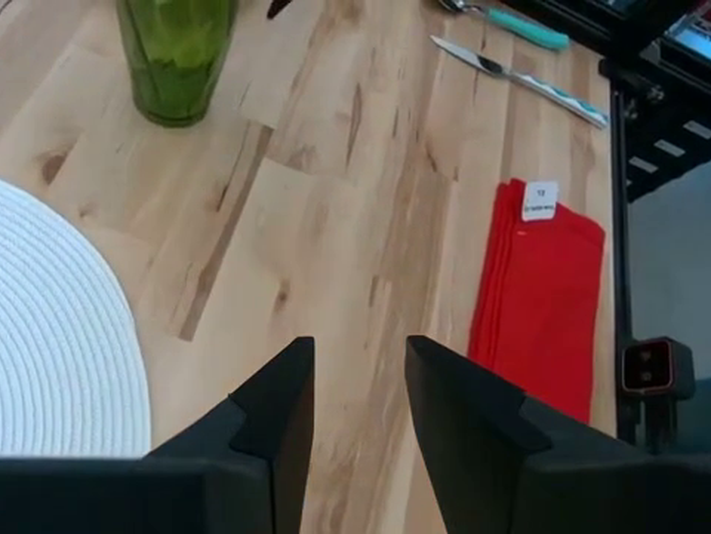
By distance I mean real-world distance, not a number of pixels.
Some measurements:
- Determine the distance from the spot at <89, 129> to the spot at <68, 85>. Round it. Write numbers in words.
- Four centimetres
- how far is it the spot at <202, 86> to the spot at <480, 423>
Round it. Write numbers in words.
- Thirty-four centimetres
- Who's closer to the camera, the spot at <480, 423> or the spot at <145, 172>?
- The spot at <480, 423>
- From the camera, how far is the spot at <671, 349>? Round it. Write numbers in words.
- Forty-one centimetres
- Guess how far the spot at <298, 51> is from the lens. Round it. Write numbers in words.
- Forty-five centimetres
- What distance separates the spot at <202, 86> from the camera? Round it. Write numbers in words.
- Thirty-four centimetres
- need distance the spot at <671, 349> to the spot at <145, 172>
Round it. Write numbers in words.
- Forty-four centimetres
